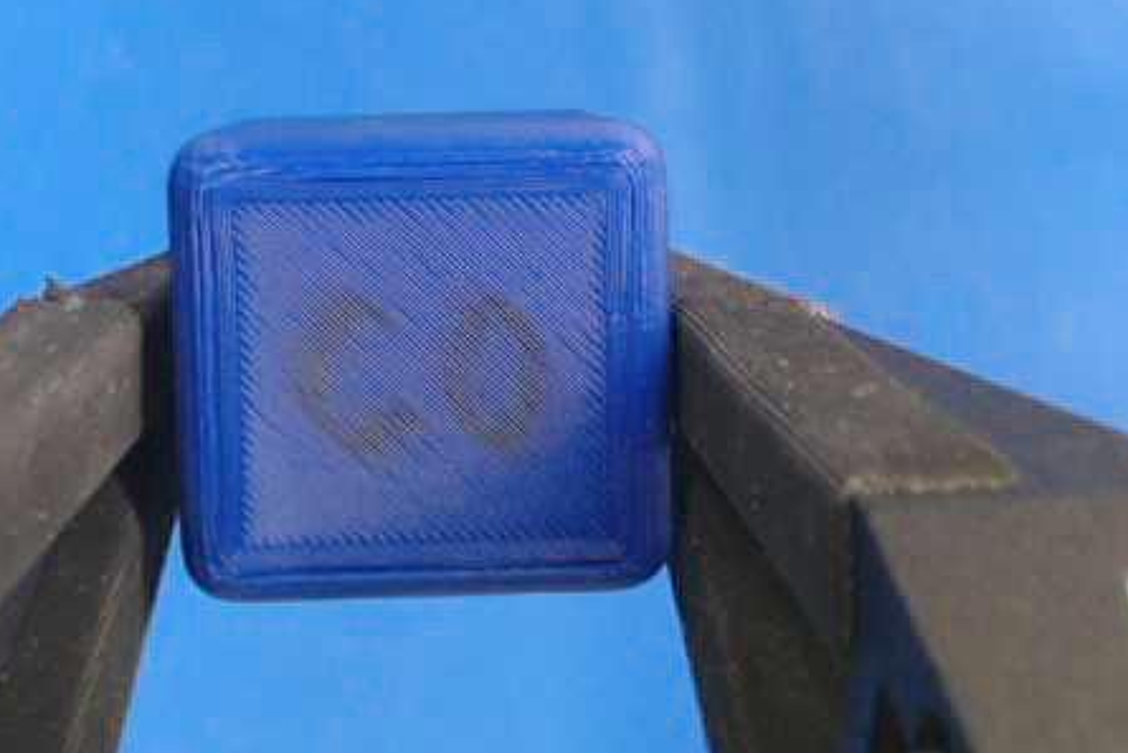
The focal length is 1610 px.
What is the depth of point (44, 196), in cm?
33.3
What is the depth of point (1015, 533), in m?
0.090
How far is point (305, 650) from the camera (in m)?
0.342
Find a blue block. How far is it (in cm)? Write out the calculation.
Position in the image: (427, 300)
Edges: (177, 361), (668, 347)
Span in the image = sqrt((668 - 177)^2 + (361 - 347)^2) = 491 px
Actual span: about 4.0 cm
Distance = focal length * actual span / span in the image = 1610 * 4.0 / 491 = 13.1 cm
